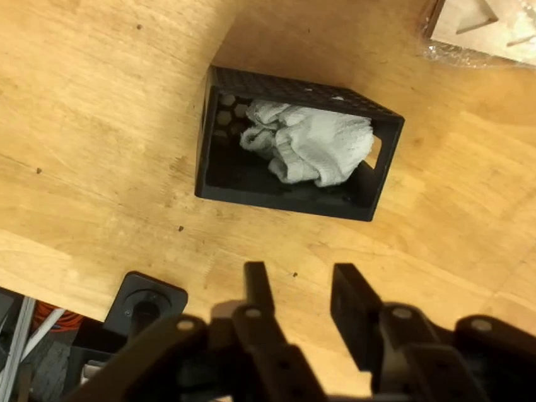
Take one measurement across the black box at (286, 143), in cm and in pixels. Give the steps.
Actual size ~ 13.8 cm
Endpoints: (200, 130), (390, 160)
Size in the image = sqrt((390 - 200)**2 + (160 - 130)**2) = 192 px
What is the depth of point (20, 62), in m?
0.415
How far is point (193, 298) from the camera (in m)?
0.530
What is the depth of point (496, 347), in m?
0.111
